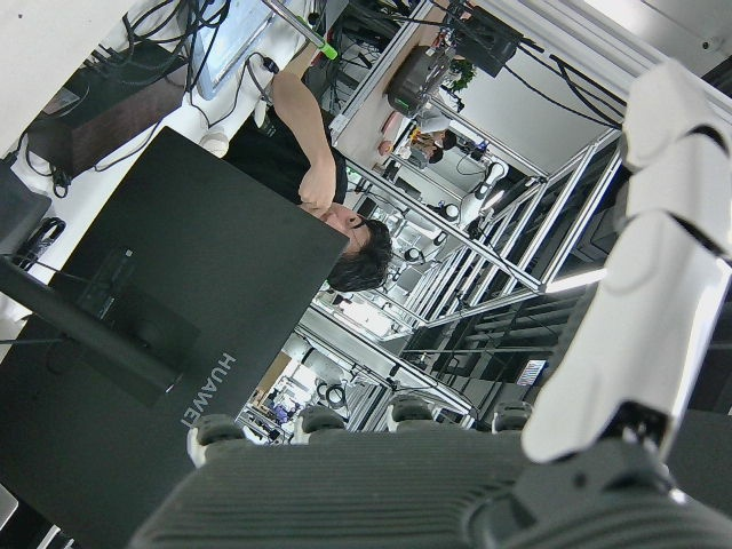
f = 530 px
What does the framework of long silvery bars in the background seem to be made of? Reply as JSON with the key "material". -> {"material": "metal"}
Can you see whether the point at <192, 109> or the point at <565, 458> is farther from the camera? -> The point at <192, 109> is the more distant one.
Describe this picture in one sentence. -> A tilted view past a robotic hand's white and grey fingers shows the back of a black monitor on a cluttered desk, with a dark-haired person in a black top behind it and metal frames filling the room beyond.
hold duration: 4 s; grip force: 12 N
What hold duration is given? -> 4 seconds
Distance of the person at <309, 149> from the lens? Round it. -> Depth: 118 centimeters.
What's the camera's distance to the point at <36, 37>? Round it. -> 49 centimeters or so.
